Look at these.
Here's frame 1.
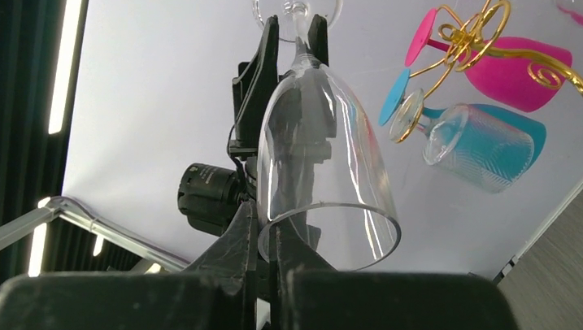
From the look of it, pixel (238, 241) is 3.9 inches from the camera.
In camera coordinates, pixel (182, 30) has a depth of 26.3 inches.
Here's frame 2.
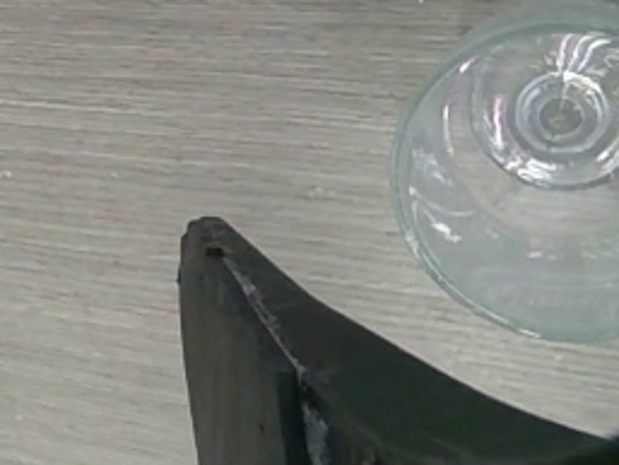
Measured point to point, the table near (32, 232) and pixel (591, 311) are 8.8 inches apart.
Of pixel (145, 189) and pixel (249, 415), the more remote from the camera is pixel (145, 189).
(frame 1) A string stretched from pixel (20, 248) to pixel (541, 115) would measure 124.1 inches.
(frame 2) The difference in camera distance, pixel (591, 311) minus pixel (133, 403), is -6.6 inches.
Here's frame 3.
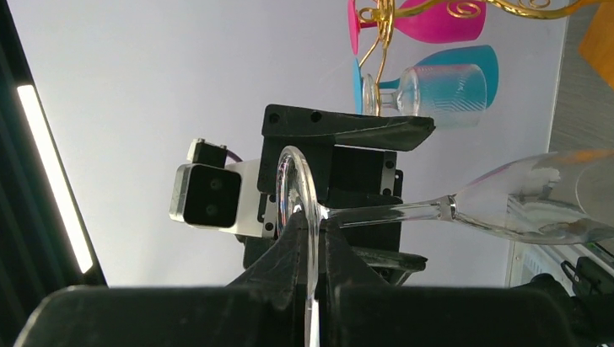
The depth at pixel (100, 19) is 25.9 inches.
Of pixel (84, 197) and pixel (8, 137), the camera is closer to pixel (84, 197).
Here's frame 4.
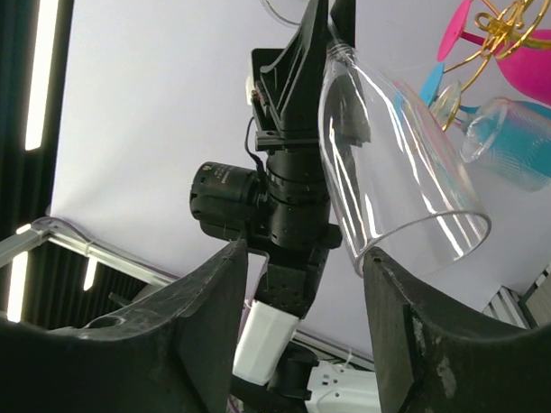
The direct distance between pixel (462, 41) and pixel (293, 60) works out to 11.3 inches.
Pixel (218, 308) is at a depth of 4.0 inches.
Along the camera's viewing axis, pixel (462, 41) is 17.4 inches out.
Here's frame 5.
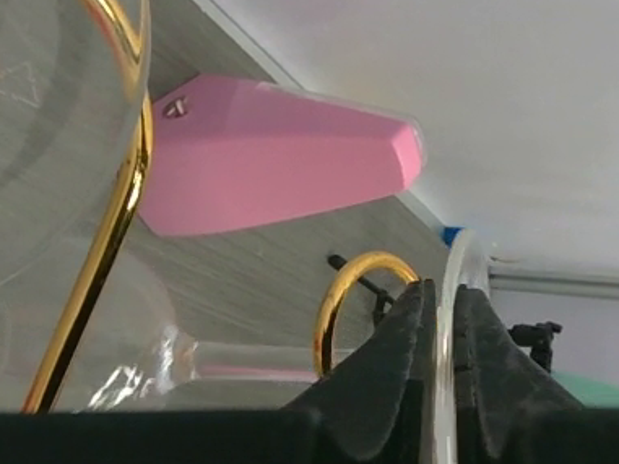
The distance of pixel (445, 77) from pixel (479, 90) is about 1.3 inches.
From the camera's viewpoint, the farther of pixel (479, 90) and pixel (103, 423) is pixel (479, 90).
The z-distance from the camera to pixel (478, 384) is 3.3 inches.
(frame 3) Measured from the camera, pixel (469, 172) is 28.8 inches away.
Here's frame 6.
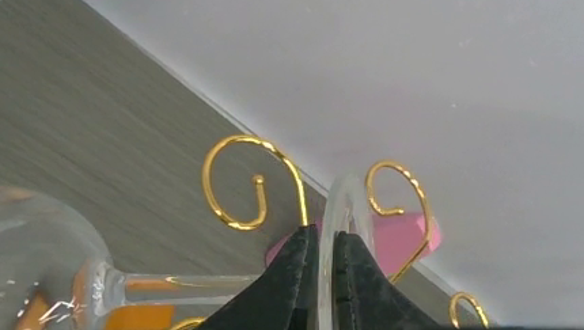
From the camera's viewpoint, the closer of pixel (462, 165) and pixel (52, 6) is pixel (52, 6).
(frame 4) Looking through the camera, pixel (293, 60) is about 10.5 inches away.
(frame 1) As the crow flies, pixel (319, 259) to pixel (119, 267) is 172.7 inches.
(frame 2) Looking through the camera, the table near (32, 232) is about 15.3 inches away.
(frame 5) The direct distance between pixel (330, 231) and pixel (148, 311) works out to 9.1 inches.
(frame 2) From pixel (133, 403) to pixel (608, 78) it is 9.3 inches.
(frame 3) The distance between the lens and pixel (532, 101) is 26.6 inches.
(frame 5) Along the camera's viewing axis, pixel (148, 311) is 21.3 inches out.
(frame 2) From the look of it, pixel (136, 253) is 15.0 inches from the camera.
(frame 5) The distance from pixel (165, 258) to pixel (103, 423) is 20.5 inches.
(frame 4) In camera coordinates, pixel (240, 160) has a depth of 29.5 inches.
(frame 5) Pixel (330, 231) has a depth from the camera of 28.4 inches.
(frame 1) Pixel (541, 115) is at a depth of 24.4 inches.
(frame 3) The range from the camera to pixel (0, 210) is 72.6 inches.
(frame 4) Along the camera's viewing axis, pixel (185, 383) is 3.0 inches out.
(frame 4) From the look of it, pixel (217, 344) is 4.0 inches from the camera.
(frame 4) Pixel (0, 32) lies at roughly 75.2 inches from the camera.
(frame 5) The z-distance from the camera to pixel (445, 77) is 23.7 inches.
